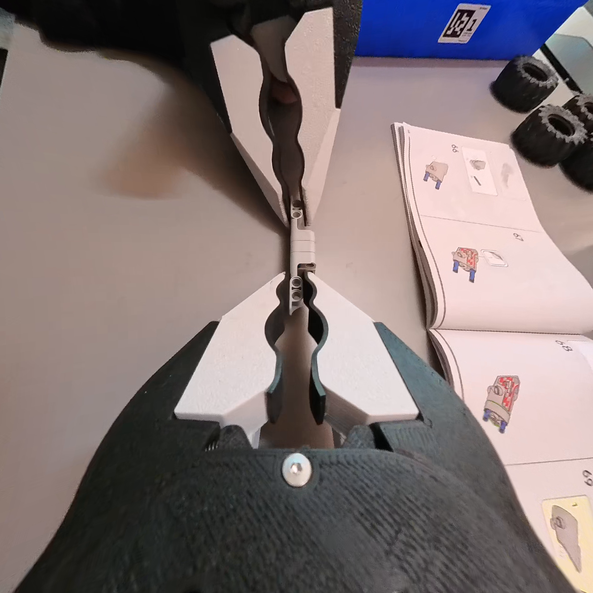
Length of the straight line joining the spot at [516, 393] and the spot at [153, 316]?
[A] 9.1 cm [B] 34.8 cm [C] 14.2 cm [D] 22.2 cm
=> D
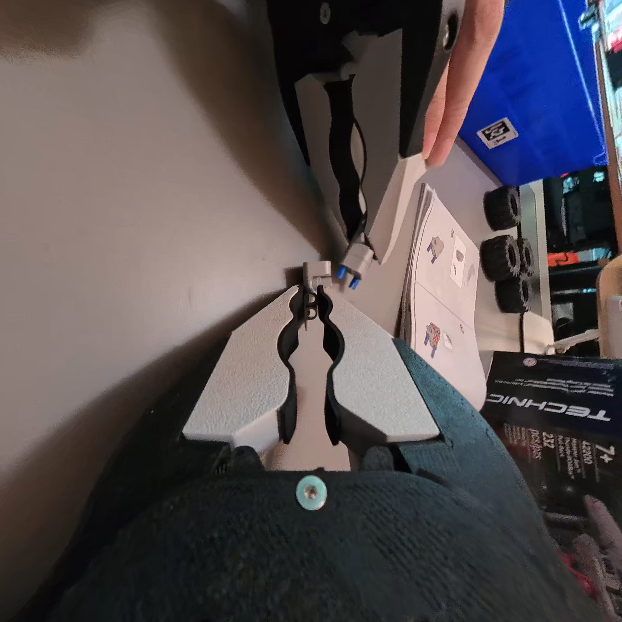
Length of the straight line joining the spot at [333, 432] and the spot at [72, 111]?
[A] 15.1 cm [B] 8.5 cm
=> A
